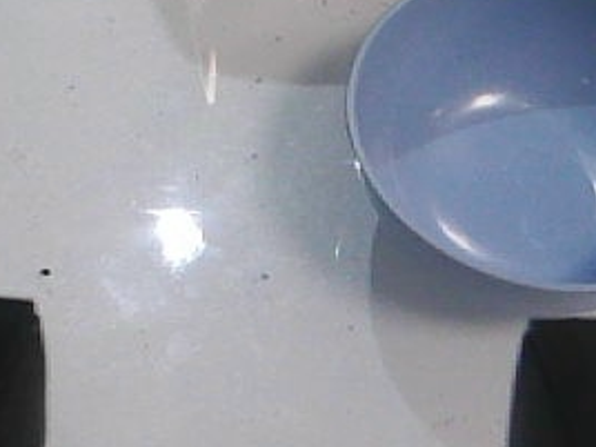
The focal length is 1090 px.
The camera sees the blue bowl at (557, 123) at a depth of 0.42 m.
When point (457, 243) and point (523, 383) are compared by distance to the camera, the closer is point (523, 383).
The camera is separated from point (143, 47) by 0.45 m.
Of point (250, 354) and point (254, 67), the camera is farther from point (254, 67).
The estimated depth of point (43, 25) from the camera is 0.45 m.
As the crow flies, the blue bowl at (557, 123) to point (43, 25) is 0.21 m.
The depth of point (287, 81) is 0.44 m.
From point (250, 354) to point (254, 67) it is 0.13 m.
